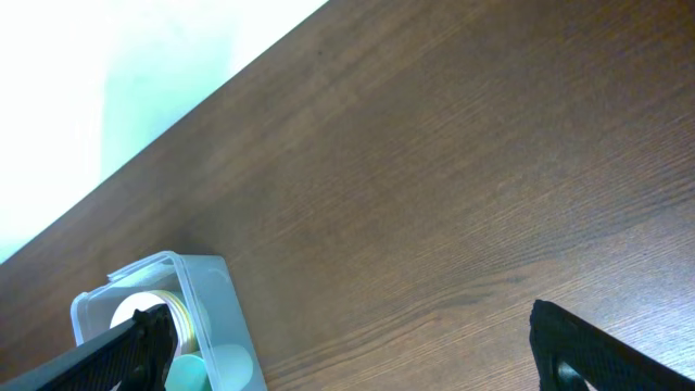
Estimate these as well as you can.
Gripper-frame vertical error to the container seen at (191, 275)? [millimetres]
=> down: 180
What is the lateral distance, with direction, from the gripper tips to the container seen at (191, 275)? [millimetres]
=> left: 177
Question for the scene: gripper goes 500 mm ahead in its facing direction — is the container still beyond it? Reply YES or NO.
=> NO
